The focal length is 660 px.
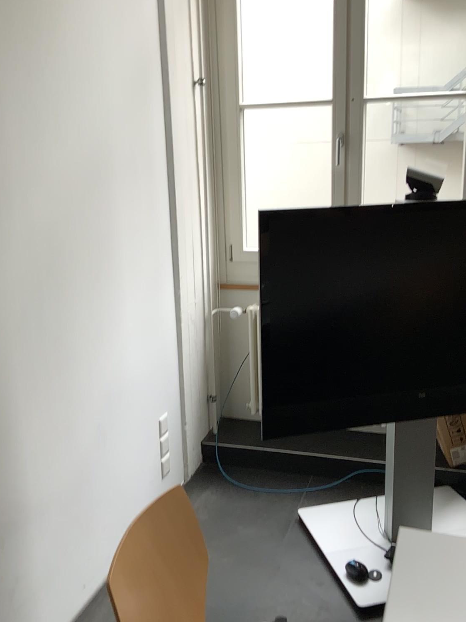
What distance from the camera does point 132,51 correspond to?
8.40 feet

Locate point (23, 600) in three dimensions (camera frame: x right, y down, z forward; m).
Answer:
(-0.65, 0.89, 2.07)

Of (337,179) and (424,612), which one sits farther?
(337,179)

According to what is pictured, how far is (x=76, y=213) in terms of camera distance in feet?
7.41

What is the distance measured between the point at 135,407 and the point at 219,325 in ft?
3.19

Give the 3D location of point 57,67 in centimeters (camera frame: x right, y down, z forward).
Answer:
(-55, -76, 209)

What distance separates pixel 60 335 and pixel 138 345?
1.92 feet

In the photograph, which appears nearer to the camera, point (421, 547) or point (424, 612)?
point (424, 612)

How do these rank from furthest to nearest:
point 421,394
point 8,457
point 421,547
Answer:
1. point 421,394
2. point 8,457
3. point 421,547

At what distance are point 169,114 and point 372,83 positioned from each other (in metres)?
0.98

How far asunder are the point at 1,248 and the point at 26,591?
107 cm

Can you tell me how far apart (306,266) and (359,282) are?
222 mm

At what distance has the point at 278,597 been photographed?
240cm

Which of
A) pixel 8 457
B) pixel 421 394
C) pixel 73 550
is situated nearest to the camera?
pixel 8 457

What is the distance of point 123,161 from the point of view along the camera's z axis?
8.37 ft

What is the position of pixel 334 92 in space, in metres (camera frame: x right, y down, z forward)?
(0.49, -1.05, 3.16)

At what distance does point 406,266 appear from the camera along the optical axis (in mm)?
2421

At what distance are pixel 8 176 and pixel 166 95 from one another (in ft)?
3.91

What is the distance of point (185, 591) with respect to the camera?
152cm

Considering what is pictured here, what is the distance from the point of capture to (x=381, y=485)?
310cm

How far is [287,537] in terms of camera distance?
2.77 metres

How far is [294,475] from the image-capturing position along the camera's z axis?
3250 millimetres
